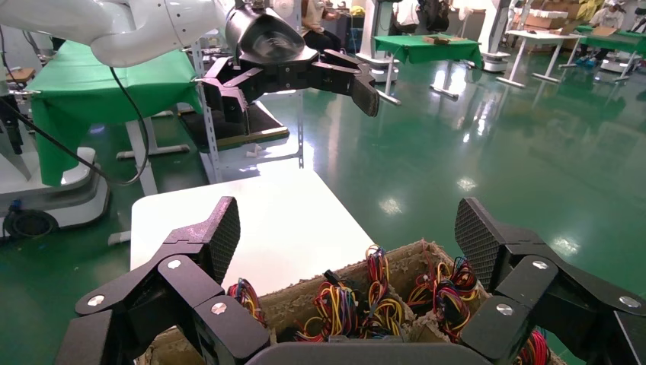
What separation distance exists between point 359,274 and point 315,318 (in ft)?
0.254

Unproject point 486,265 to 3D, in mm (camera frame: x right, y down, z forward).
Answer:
(56, 28, 116)

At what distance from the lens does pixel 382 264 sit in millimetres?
419

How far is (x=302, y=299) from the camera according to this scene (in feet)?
1.348

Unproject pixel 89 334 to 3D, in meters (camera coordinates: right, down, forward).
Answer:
(-0.051, 0.032, 0.071)

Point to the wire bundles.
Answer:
(335, 304)

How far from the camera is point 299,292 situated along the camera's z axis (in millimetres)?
409

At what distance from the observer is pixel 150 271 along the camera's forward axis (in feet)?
0.309

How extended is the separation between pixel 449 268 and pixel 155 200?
0.766 meters

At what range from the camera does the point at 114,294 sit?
3.37 inches

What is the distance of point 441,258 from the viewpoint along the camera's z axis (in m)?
0.455

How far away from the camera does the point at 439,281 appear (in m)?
0.409

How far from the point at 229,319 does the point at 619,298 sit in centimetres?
9.6

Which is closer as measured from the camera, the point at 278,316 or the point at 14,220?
the point at 278,316

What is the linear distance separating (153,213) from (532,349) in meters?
0.828

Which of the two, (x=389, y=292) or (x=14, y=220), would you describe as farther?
(x=14, y=220)

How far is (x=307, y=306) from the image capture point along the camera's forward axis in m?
0.413
